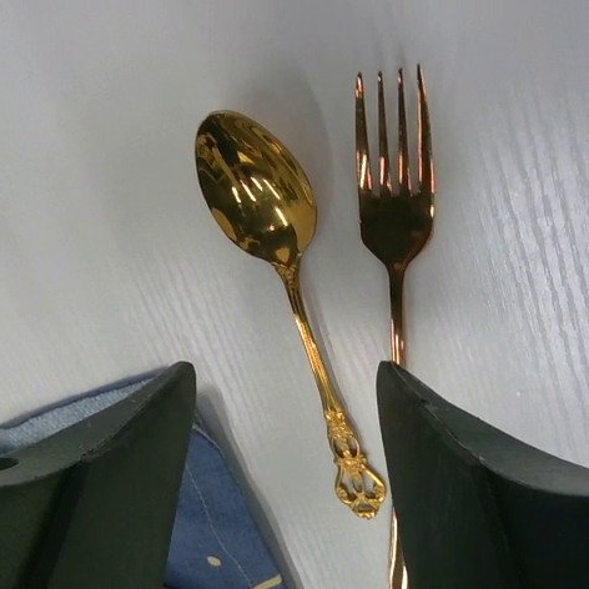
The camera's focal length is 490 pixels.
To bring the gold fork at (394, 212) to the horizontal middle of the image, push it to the left.
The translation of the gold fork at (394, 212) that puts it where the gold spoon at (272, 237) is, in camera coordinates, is 3.8 centimetres left, 0.8 centimetres down and 0.4 centimetres back.
